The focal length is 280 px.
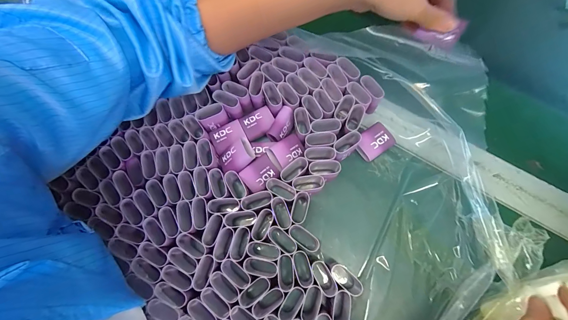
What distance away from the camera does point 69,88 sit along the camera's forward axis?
0.668 feet

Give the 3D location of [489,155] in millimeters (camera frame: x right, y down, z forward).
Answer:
(252, -6, 337)

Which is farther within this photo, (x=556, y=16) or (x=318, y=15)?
(x=556, y=16)

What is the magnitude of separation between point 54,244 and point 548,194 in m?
0.485

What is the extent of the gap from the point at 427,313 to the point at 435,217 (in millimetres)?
101

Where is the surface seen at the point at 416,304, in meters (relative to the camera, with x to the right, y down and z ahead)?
(0.137, 0.149, 0.285)

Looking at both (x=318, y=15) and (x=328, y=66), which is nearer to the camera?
(x=318, y=15)

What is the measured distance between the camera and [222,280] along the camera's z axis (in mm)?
302

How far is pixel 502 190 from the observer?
32.7 centimetres

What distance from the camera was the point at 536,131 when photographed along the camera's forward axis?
347 millimetres

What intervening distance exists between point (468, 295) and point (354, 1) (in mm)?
319

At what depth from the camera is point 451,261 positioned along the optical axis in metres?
0.306

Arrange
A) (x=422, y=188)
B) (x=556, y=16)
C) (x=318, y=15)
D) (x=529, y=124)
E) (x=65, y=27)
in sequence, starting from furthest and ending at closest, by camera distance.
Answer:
(x=556, y=16)
(x=529, y=124)
(x=422, y=188)
(x=318, y=15)
(x=65, y=27)

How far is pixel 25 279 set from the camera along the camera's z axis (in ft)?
0.524

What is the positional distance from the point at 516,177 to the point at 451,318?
0.184 metres

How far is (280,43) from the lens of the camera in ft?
1.154

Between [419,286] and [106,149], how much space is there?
385mm

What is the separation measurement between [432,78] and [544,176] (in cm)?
18.1

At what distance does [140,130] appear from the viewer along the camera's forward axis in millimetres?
327

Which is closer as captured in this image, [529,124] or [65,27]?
[65,27]

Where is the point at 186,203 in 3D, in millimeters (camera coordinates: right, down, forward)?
(-110, 49, 311)

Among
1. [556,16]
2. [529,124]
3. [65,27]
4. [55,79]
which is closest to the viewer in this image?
[55,79]

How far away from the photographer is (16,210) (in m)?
0.175
